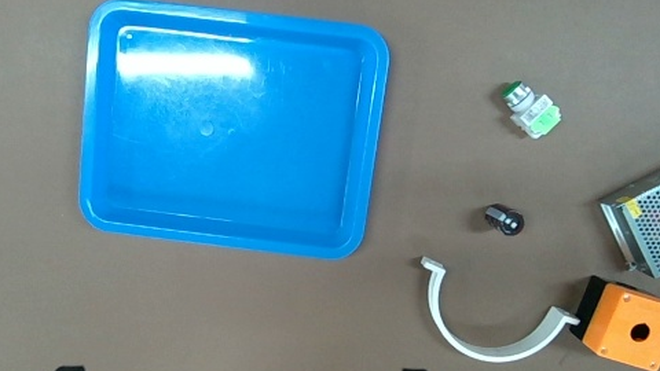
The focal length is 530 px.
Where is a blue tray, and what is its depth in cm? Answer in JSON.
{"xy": [231, 122], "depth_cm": 62.4}
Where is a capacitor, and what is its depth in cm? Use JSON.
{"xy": [509, 220], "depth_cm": 58.7}
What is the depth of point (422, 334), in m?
0.66
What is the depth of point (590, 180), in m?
0.62
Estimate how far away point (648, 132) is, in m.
0.61
